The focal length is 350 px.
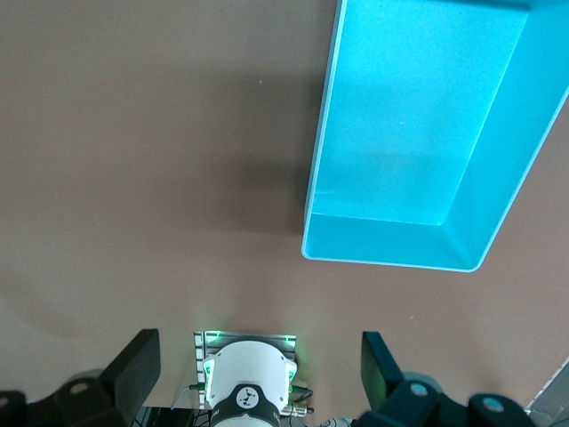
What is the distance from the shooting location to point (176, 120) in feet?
1.47

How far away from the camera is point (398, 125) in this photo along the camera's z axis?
456 millimetres

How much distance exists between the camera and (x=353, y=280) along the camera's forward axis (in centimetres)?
59.6

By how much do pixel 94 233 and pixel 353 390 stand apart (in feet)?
2.04

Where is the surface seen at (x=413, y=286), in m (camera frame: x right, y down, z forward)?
(0.224, 0.127, 0.605)

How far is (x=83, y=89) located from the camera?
42.7 centimetres

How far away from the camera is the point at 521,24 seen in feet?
1.30

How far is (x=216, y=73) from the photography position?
42.0 centimetres

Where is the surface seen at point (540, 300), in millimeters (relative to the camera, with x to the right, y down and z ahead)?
(468, 157, 626)

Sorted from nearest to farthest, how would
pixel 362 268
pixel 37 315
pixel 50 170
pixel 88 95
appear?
pixel 88 95 < pixel 50 170 < pixel 362 268 < pixel 37 315

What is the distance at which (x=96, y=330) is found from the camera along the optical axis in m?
0.65

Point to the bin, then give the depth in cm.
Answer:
(391, 245), 48.2 cm

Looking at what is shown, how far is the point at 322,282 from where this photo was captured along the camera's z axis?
23.52 inches

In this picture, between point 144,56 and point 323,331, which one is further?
point 323,331

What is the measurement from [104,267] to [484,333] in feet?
2.36

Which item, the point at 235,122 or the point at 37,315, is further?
the point at 37,315

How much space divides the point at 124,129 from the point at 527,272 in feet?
2.24

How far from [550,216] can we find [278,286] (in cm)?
44.9
